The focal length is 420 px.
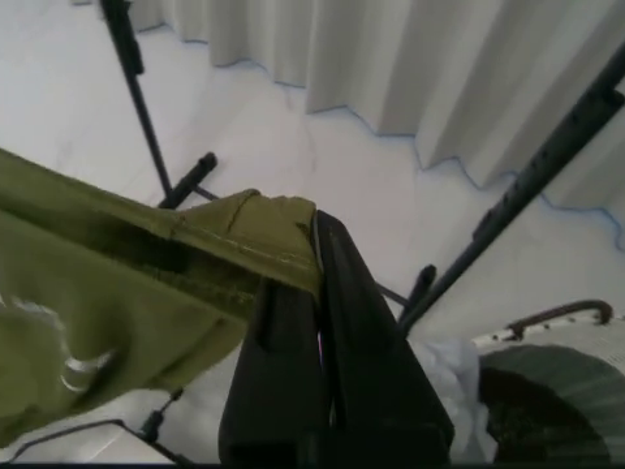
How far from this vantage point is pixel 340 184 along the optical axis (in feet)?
4.249

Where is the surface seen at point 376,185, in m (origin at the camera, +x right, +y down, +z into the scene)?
(0.194, -0.150, 1.307)

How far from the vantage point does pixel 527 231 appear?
4.188 ft

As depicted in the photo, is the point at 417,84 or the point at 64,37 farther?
the point at 64,37

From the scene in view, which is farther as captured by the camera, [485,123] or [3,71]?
[3,71]

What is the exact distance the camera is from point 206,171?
124.4 cm

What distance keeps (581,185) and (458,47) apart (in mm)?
509

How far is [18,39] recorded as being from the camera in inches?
59.23

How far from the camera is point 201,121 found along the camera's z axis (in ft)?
4.495

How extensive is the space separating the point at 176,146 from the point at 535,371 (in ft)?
3.694

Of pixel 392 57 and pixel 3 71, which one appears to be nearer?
pixel 392 57

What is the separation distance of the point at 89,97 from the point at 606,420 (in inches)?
65.27

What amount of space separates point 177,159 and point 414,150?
0.762 meters

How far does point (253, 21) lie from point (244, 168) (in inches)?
19.72

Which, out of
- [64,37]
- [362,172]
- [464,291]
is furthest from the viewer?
[64,37]

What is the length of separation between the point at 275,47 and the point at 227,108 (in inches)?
10.03

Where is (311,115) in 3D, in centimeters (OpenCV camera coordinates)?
(-0.5, -40.7, 143.3)

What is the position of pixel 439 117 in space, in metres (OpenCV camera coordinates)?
(0.360, -0.334, 1.232)

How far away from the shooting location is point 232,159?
130.1 cm

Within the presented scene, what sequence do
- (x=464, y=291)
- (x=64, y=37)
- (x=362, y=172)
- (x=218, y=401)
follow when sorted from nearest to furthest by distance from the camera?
(x=218, y=401), (x=464, y=291), (x=362, y=172), (x=64, y=37)

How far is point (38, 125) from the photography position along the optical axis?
4.253 feet

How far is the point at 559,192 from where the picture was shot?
4.129 feet

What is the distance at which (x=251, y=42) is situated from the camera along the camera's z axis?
141.9 cm
